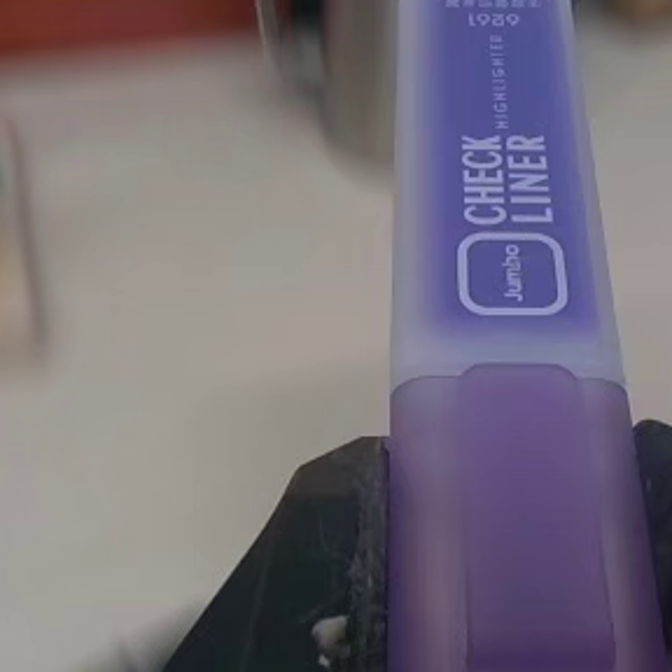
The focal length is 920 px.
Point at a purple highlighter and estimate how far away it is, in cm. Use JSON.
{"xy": [526, 642], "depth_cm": 8.4}
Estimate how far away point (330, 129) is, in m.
0.338
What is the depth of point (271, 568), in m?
0.075
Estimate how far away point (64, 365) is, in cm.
24.8
